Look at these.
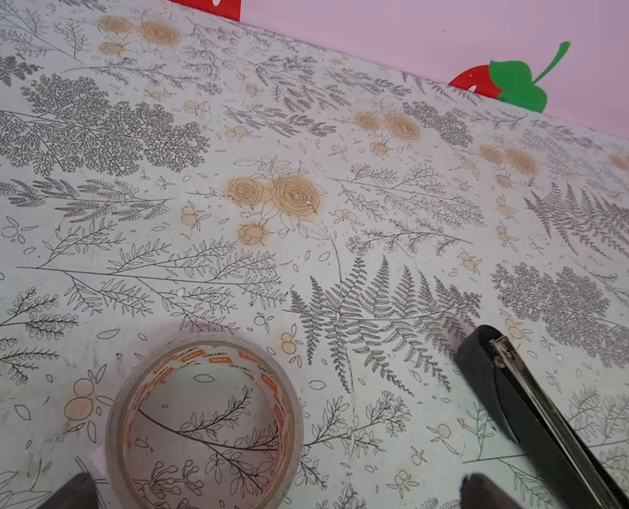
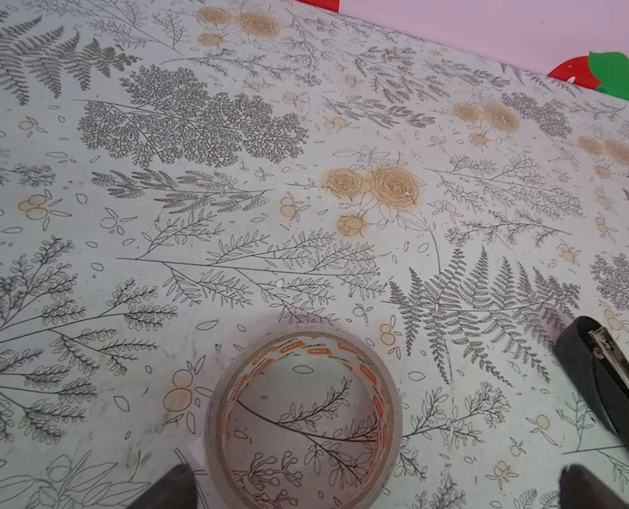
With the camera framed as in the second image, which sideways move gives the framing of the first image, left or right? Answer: right
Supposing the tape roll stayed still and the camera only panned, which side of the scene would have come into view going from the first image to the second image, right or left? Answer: left
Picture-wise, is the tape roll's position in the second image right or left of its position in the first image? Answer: right
